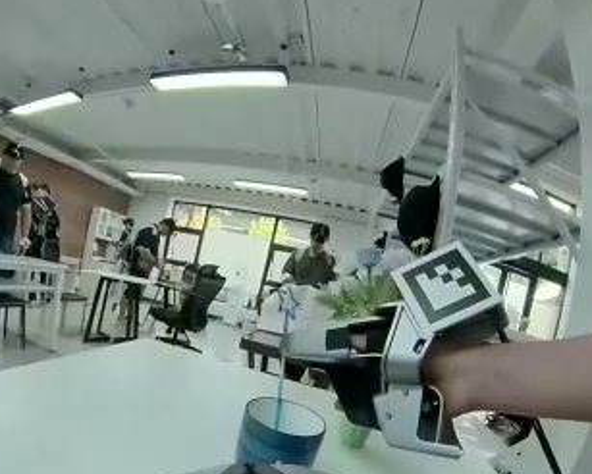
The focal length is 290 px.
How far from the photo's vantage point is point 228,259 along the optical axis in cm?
506.0

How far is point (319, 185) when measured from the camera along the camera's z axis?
517.8 centimetres

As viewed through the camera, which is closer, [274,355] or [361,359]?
[361,359]

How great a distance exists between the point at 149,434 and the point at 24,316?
289.4 cm

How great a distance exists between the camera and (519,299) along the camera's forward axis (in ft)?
15.44

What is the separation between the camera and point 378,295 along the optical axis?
42.8 cm

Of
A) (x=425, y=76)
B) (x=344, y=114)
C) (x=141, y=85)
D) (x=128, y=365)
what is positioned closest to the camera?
(x=128, y=365)

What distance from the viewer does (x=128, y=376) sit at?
0.43 meters

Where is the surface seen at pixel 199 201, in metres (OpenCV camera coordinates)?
(-1.746, -0.707, 5.318)

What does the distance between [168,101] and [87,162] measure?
247.5 cm

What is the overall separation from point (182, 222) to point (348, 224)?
9.739 ft

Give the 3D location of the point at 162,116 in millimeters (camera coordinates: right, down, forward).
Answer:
(-1855, -1849, 4061)

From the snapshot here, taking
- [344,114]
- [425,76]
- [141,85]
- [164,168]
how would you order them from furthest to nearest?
[164,168] → [344,114] → [141,85] → [425,76]

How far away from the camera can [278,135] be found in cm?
431.8

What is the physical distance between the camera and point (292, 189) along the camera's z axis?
16.843ft

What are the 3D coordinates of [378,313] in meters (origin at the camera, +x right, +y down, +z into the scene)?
(0.077, 0.066, 0.259)

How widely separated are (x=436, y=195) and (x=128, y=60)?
135.02 inches

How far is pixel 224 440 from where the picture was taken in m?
0.31

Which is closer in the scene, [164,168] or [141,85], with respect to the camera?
[141,85]

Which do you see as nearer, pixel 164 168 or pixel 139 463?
pixel 139 463

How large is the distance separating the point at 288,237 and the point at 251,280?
0.96m

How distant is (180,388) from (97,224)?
5442 millimetres

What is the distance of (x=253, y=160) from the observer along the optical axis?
500.1 centimetres
